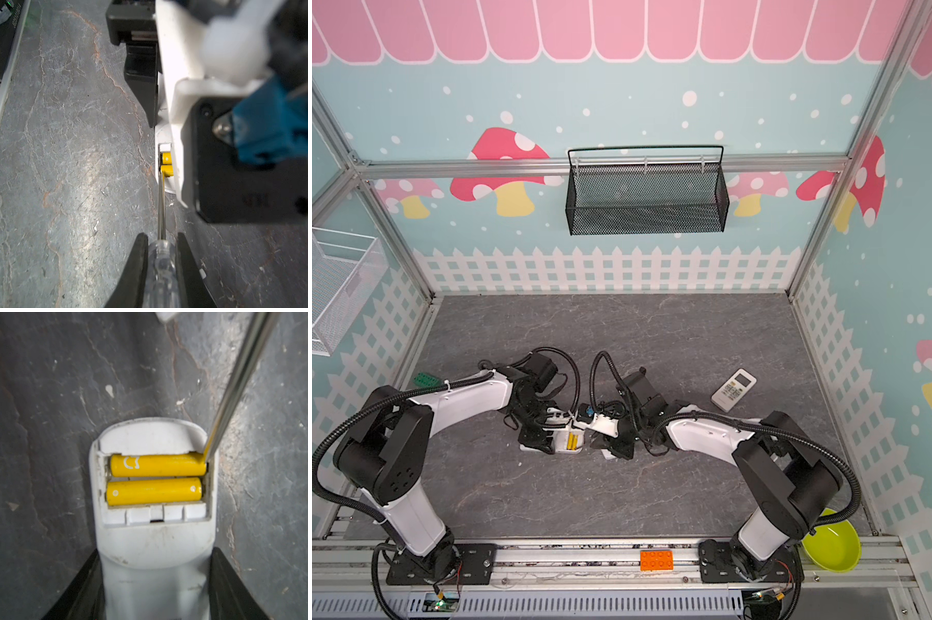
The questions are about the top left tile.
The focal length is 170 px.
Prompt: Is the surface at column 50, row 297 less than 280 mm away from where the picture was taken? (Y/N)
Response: Y.

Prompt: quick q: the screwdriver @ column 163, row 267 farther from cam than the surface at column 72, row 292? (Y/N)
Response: N.

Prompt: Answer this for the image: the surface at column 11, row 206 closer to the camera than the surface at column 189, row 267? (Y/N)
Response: N.

